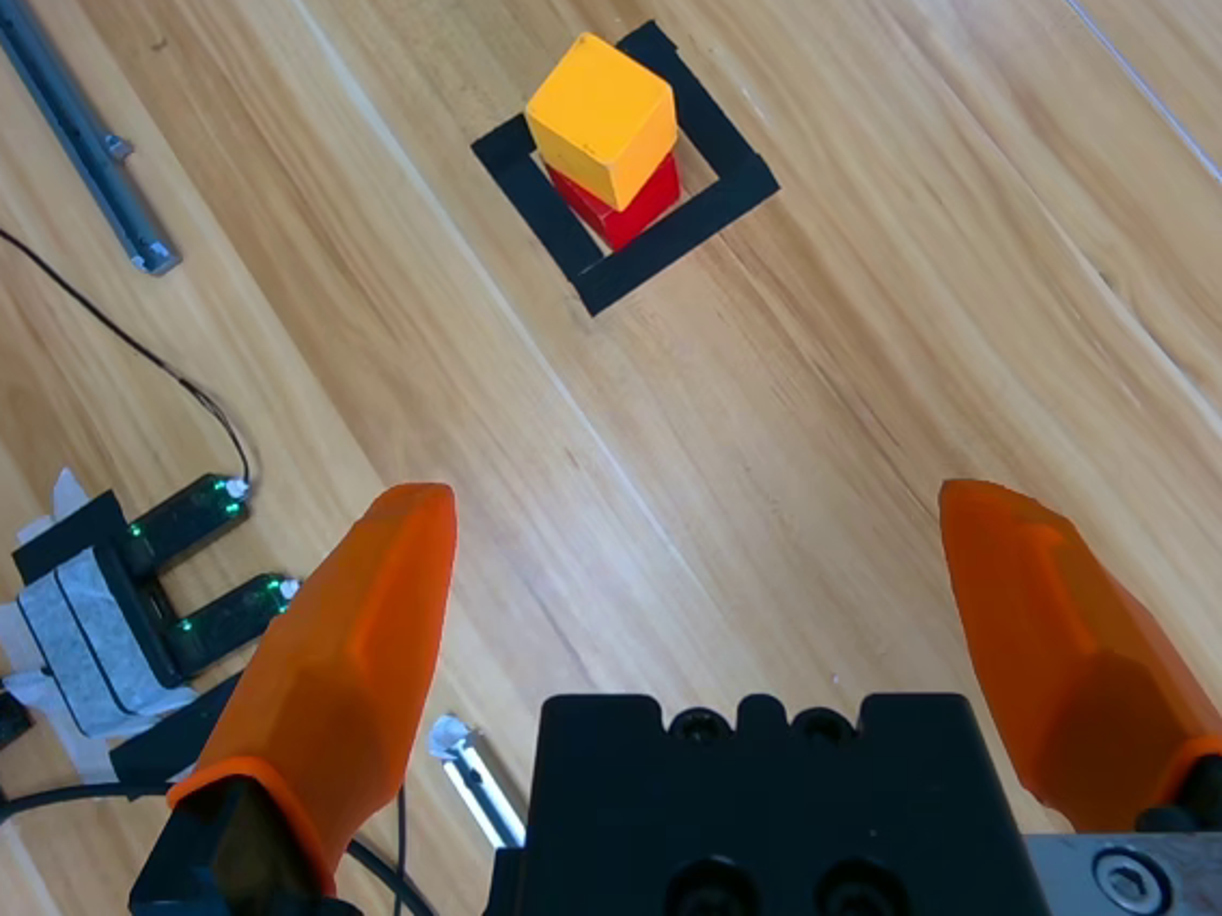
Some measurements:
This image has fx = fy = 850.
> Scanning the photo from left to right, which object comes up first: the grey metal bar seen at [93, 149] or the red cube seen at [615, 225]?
the grey metal bar
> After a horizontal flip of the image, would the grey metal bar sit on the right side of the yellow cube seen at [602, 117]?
yes
